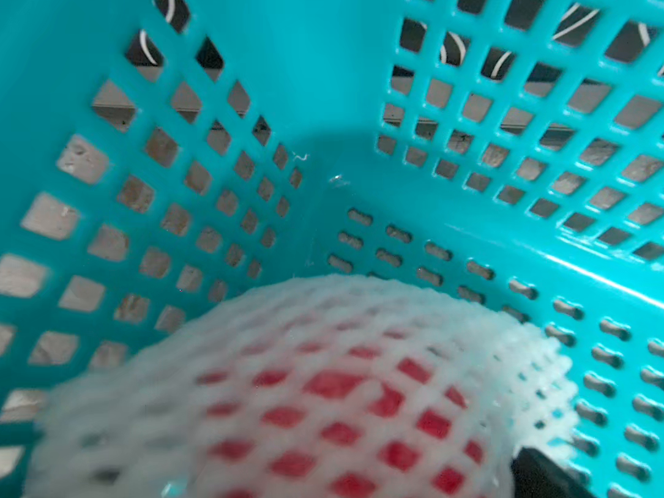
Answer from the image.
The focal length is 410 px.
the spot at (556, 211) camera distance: 13.6 cm
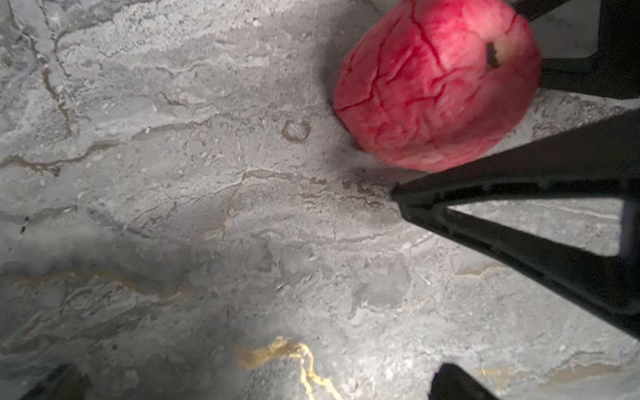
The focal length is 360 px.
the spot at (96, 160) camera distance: 13.4 cm
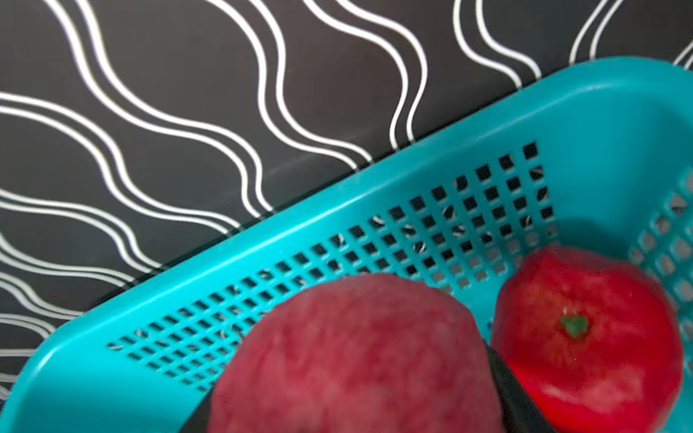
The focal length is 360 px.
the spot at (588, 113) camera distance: 13.0 cm
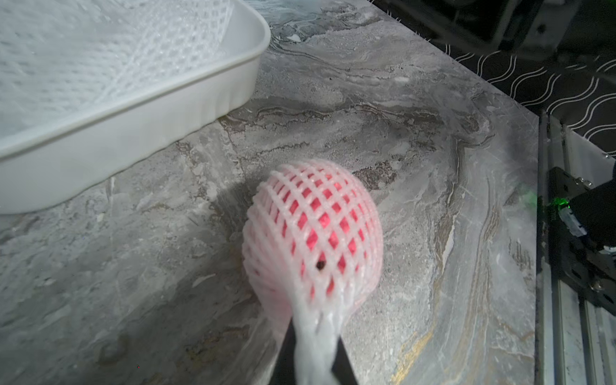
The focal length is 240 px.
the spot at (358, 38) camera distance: 40.8 cm
